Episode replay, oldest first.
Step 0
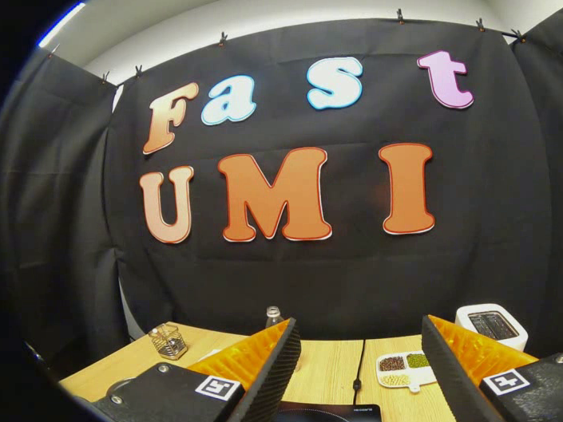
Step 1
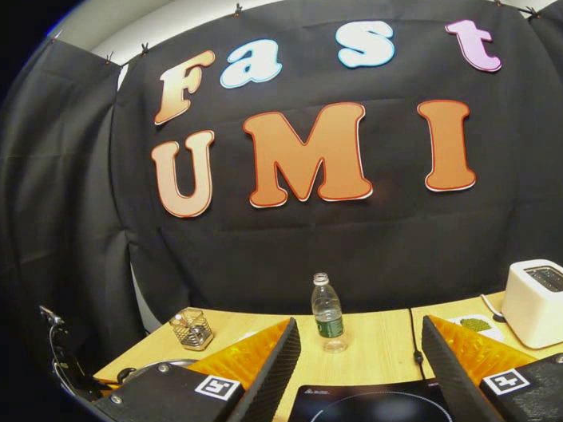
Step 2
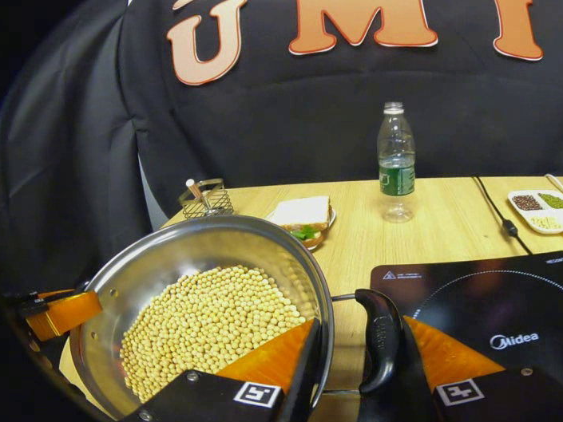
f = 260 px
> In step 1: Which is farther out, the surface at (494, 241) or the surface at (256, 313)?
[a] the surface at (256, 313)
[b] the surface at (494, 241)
a
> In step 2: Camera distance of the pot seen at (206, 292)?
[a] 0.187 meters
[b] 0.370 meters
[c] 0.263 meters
c
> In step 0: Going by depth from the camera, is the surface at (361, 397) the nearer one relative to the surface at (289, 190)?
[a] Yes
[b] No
a
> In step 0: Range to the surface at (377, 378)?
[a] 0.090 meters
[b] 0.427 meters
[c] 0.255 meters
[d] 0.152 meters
b
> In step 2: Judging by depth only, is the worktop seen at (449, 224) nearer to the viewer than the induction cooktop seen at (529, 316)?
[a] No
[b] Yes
a
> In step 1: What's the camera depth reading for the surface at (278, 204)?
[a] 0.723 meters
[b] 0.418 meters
a
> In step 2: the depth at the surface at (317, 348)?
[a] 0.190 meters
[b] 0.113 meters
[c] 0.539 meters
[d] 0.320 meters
b
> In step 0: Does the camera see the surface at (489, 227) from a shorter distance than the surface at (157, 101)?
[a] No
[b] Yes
b
